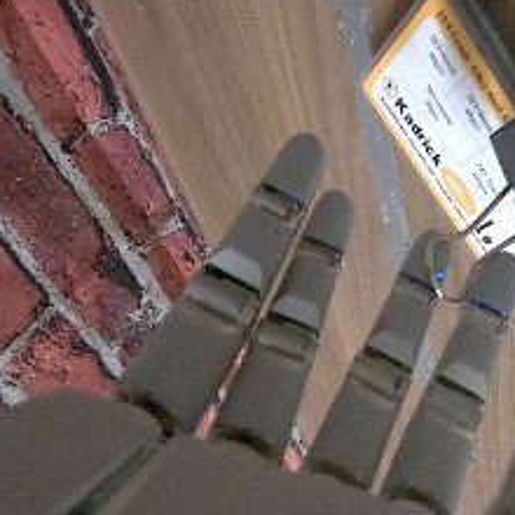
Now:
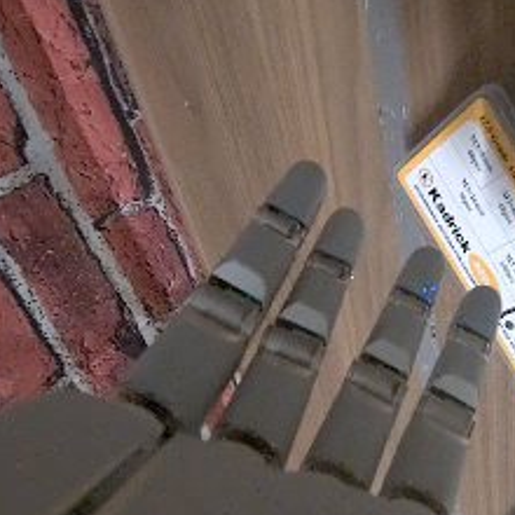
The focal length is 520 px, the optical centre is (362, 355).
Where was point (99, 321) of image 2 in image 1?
[79, 249]
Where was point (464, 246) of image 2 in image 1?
[436, 160]
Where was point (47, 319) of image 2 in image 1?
[25, 249]
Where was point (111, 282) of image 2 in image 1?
[87, 207]
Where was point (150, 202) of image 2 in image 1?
[119, 120]
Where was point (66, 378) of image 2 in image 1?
[52, 307]
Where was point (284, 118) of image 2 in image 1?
[242, 23]
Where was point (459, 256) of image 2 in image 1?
[432, 170]
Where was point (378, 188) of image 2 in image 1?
[344, 100]
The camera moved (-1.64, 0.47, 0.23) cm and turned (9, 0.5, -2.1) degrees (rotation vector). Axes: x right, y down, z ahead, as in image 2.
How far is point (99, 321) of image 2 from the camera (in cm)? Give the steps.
Same point in image 1: (79, 249)
Lens distortion: small, but non-square pixels can throw off triangulation
Estimated depth: about 43.1 cm
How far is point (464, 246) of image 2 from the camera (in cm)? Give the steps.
Same point in image 1: (436, 160)
Lens distortion: small, but non-square pixels can throw off triangulation
Estimated depth: about 23.1 cm
